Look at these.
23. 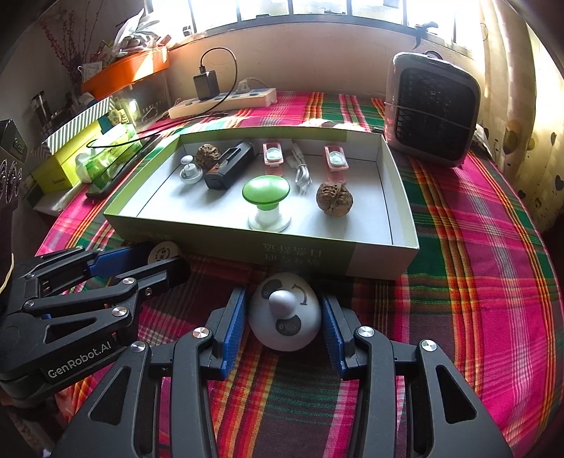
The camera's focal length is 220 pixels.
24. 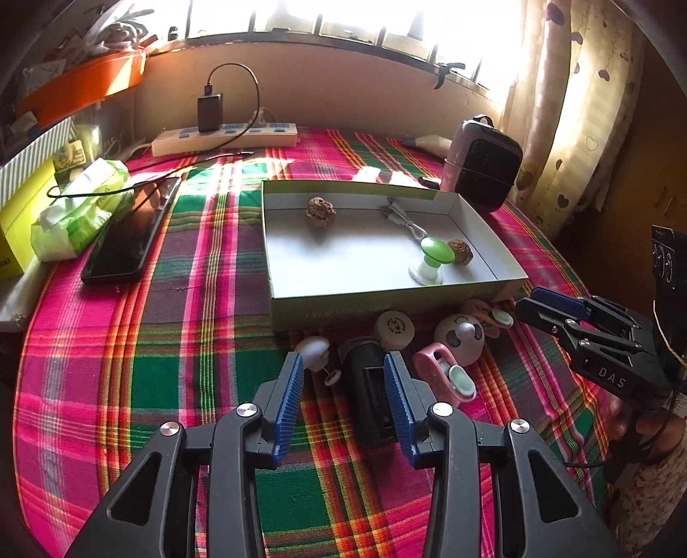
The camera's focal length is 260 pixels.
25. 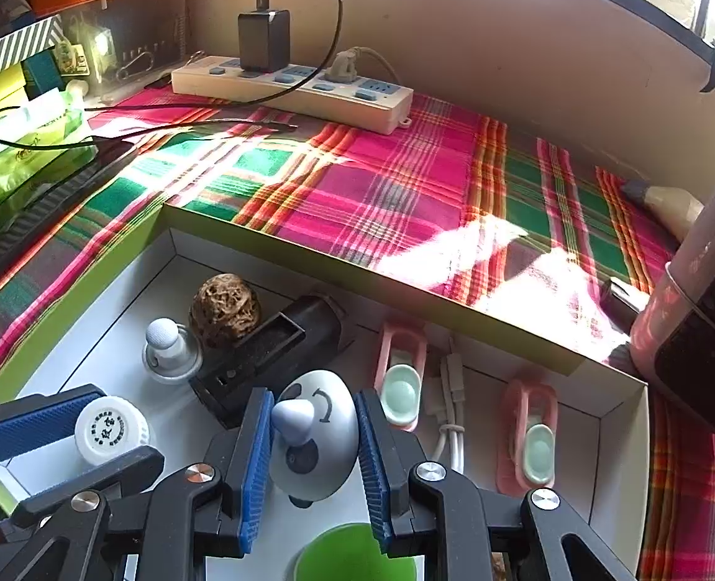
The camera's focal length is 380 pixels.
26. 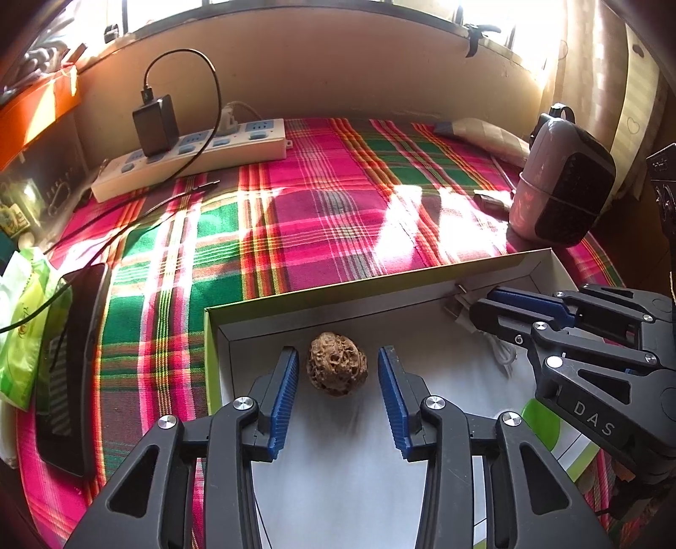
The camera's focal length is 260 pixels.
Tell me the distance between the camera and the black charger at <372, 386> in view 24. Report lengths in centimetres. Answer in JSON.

{"answer_cm": 13.8}

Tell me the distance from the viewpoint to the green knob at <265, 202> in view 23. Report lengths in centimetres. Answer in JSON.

{"answer_cm": 13.8}

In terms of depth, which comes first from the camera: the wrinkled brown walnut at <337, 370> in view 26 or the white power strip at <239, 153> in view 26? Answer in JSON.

{"answer": "wrinkled brown walnut"}

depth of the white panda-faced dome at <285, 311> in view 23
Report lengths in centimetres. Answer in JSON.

{"answer_cm": 9.9}

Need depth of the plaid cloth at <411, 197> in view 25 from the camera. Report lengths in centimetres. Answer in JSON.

{"answer_cm": 24.3}

